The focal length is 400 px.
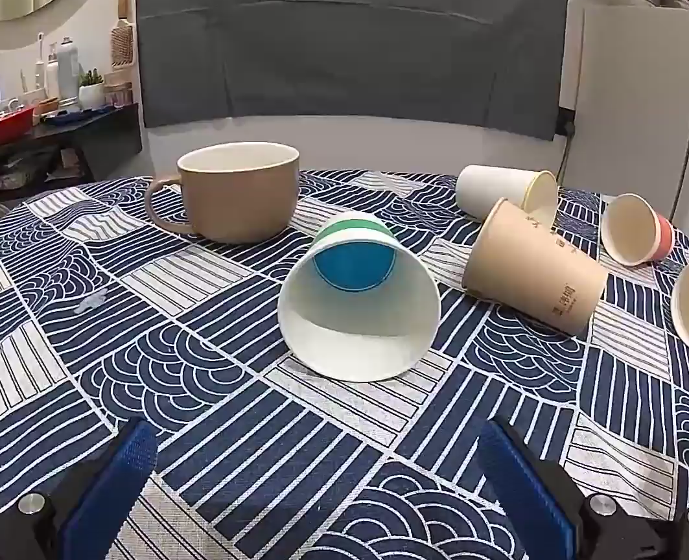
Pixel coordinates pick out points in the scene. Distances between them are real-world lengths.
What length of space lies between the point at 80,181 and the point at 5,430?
73.8 centimetres

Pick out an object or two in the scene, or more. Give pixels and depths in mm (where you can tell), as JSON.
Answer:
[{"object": "grey-covered screen", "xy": [349, 48], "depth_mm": 868}, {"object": "white fridge", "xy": [672, 100]}, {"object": "green-banded white cup", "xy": [358, 308], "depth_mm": 240}, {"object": "tan ceramic mug", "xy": [232, 201], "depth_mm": 276}, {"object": "cluttered shelf", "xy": [24, 139], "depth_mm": 627}, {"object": "patterned tablecloth", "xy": [290, 496], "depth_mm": 137}]

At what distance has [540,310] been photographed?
0.23 m

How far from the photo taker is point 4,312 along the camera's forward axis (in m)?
0.21

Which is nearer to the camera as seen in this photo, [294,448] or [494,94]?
[294,448]

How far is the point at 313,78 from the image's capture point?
899 mm

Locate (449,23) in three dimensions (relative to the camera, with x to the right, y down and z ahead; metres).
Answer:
(0.280, -0.663, 0.852)

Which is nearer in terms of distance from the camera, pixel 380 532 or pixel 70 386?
pixel 380 532

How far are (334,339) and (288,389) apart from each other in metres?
0.04

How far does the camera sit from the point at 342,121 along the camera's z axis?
96.9 cm

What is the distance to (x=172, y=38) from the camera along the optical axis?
0.80m

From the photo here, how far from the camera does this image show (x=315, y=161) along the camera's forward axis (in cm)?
101.9

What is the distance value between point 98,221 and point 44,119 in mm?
697

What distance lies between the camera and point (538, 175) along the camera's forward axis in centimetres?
32.2

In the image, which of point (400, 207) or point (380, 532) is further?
point (400, 207)

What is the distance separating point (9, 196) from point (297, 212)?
2.532 feet

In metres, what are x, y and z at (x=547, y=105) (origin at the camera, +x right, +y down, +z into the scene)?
(0.604, -0.522, 0.992)

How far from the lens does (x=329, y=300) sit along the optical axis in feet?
0.79
